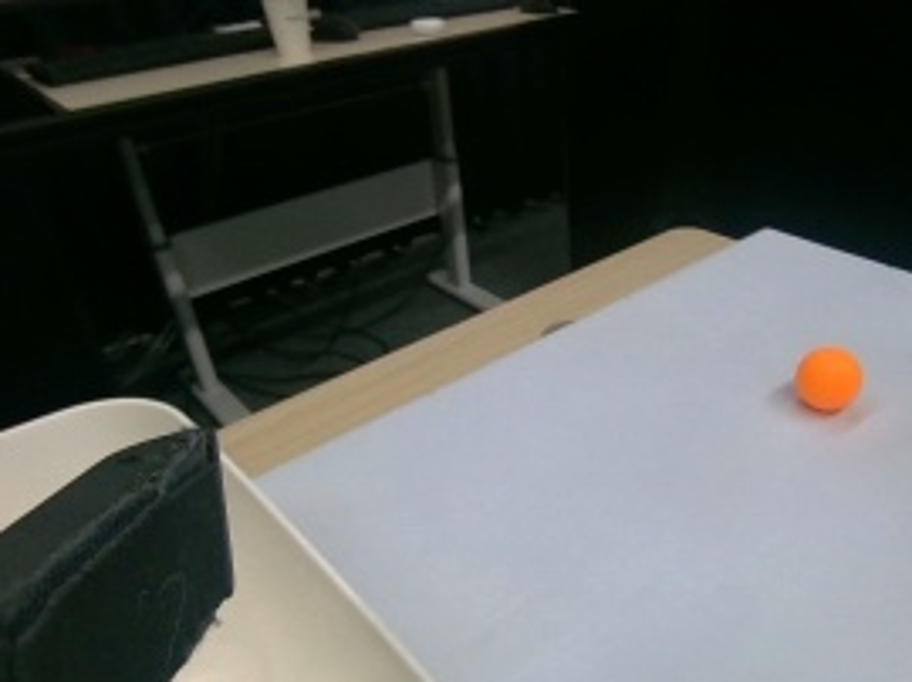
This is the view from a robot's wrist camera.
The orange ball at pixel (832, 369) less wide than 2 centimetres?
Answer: nope
